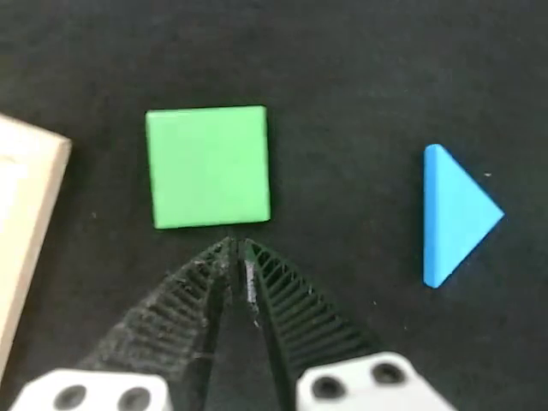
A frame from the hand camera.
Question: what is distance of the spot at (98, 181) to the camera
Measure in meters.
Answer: 0.127 m.

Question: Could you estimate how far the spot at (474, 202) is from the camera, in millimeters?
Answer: It's about 129 mm away.

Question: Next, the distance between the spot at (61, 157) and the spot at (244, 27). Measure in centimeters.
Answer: ~7.1 cm

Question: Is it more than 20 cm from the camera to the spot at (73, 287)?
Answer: No

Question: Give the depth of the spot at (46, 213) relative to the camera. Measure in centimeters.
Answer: I'd say 12.5 cm.

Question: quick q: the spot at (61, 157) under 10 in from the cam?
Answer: Yes

